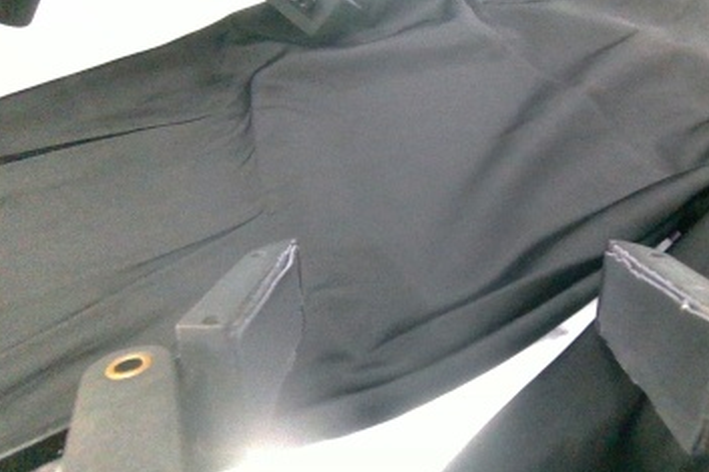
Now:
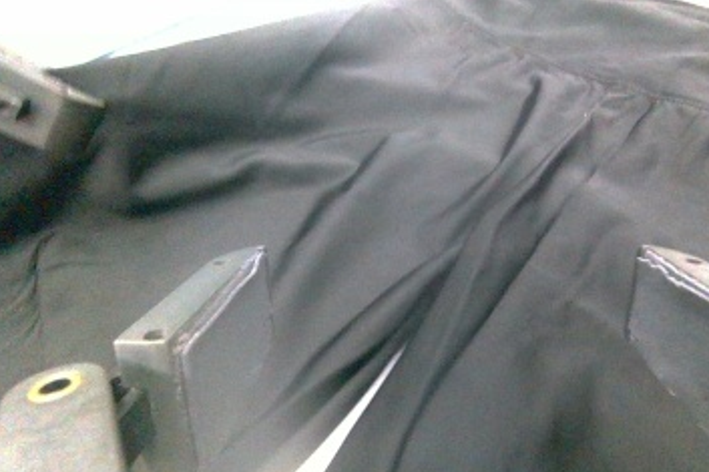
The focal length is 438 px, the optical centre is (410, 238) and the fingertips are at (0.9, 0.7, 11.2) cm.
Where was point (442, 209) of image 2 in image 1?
[694, 123]
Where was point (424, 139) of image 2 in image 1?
[674, 44]
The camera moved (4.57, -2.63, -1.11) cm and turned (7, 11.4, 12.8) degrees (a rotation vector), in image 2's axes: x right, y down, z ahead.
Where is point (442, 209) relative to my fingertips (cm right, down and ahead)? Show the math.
Match in image 1: (694, 123)
Lens distortion: small
Without the rotation = (694, 123) rotated by (-7, -11.4, -12.8) degrees = (556, 143)
Shift in x = 556 − 442 = 114 px
Pixels from centre = 556 − 410 = 146 px
Depth = (focal length × move right − pixels from centre × move ahead) ÷ shift = (438 × 4.57 − 146 × (-1.11)) ÷ 114 = (2001.66 − (-162.06)) ÷ 114 = 2163.72 ÷ 114 = 19.0 cm
Right of the camera = (x − centre x) × depth ÷ focal length = (442 − 410) × 19.0 ÷ 438 = 1.4 cm
Down from the camera = (y − centre y) × depth ÷ focal length = (209 − 238) × 19.0 ÷ 438 = -1.3 cm
From the fingertips = (right, down, depth) − fingertips = (1.4, -1.3, 19.0) − (0.9, 0.7, 11.2) = (0.5, -2.0, 7.8) cm
Between the fingers? no
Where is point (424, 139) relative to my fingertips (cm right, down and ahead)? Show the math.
Match in image 1: (674, 44)
Lens distortion: small
Without the rotation = (674, 44) rotated by (-7, -11.4, -12.8) degrees = (522, 80)
Shift in x = 522 − 424 = 98 px
Pixels from centre = 522 − 410 = 112 px
Depth = (focal length × move right − pixels from centre × move ahead) ÷ shift = (438 × 4.57 − 112 × (-1.11)) ÷ 98 = (2001.66 − (-124.32)) ÷ 98 = 2125.98 ÷ 98 = 21.7 cm
Right of the camera = (x − centre x) × depth ÷ focal length = (424 − 410) × 21.7 ÷ 438 = 0.7 cm
Down from the camera = (y − centre y) × depth ÷ focal length = (139 − 238) × 21.7 ÷ 438 = -4.9 cm
From the fingertips = (right, down, depth) − fingertips = (0.7, -4.9, 21.7) − (0.9, 0.7, 11.2) = (-0.2, -5.6, 10.5) cm
Between the fingers? no
